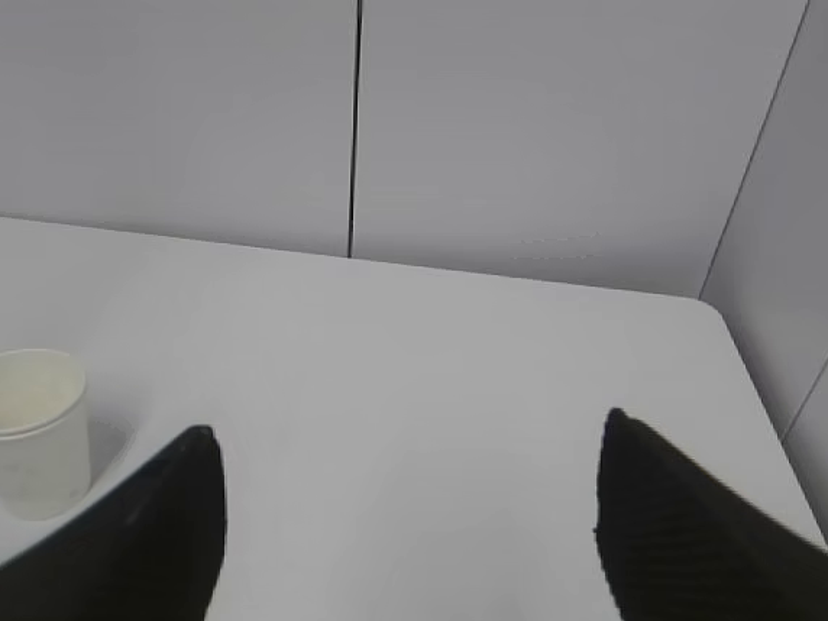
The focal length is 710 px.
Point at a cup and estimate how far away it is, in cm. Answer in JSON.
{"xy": [31, 432], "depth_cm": 40.3}
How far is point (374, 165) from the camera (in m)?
0.70
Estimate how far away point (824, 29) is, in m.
0.60
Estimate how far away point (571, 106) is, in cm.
66.6
